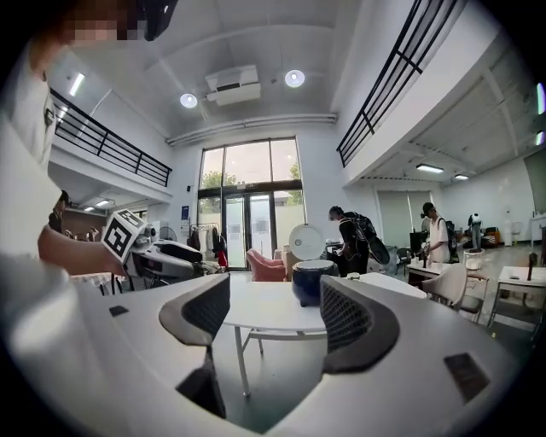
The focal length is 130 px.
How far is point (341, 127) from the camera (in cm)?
330.6
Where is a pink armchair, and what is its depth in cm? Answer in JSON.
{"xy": [266, 270], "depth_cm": 201.9}
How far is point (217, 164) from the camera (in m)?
4.26
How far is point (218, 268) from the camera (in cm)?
336.9
